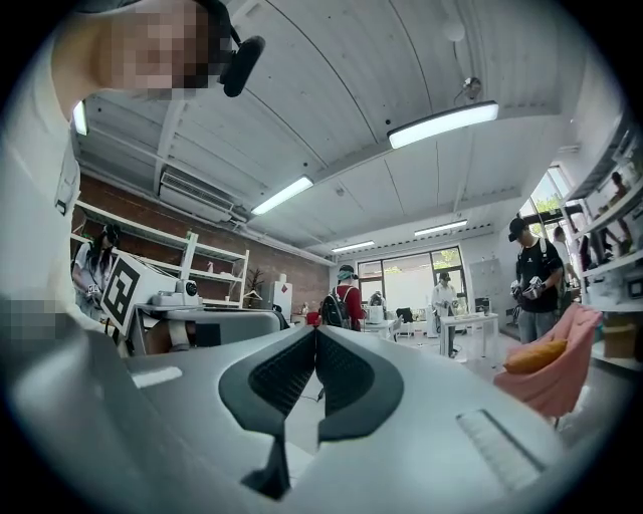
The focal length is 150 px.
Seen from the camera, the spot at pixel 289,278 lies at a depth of 4.458 m.
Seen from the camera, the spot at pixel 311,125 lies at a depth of 1.393 m.
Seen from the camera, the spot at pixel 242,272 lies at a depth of 2.677 m.
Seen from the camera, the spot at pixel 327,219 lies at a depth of 3.366 m.
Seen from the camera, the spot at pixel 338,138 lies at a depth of 1.537 m.
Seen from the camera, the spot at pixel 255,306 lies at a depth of 3.160 m.
